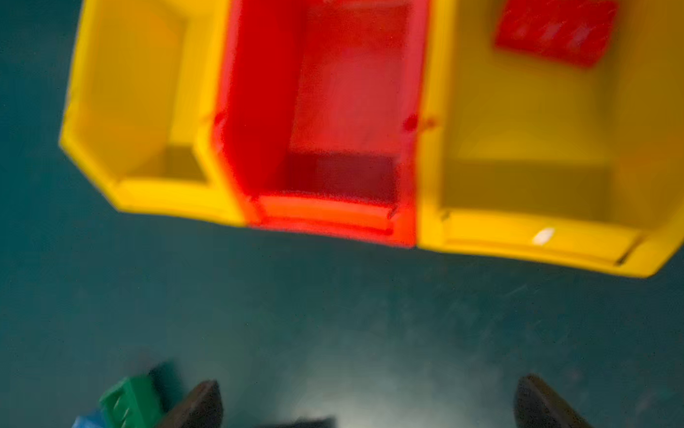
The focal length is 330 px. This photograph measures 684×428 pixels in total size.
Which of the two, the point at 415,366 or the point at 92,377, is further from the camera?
the point at 92,377

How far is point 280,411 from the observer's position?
25.2 cm

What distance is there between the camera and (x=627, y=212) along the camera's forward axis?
17.2 centimetres

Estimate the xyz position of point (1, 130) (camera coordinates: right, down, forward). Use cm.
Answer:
(-36.9, -8.5, 37.1)

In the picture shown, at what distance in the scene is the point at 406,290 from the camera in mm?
229

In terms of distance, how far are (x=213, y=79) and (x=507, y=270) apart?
21.1cm

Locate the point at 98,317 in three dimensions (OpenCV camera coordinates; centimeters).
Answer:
(-22.2, 8.8, 31.1)

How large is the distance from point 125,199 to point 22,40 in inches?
10.84

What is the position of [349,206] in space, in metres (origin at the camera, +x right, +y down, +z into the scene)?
(0.005, -0.004, 0.196)

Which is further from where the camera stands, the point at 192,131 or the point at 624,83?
the point at 192,131

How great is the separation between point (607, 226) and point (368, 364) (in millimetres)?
165

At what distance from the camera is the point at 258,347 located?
26.1 centimetres

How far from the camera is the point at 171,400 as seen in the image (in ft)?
0.922

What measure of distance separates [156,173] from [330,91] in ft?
0.528

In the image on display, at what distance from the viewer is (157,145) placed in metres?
0.284

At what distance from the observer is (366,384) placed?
0.766 ft

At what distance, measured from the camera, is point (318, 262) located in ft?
0.820

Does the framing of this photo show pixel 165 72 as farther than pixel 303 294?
Yes

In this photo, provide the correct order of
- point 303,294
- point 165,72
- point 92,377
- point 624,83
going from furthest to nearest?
point 92,377
point 165,72
point 303,294
point 624,83

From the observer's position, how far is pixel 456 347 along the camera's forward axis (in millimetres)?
217

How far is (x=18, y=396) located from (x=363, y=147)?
15.81 inches

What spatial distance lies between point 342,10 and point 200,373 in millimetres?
293

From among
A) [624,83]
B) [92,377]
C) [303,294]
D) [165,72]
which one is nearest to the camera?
[624,83]
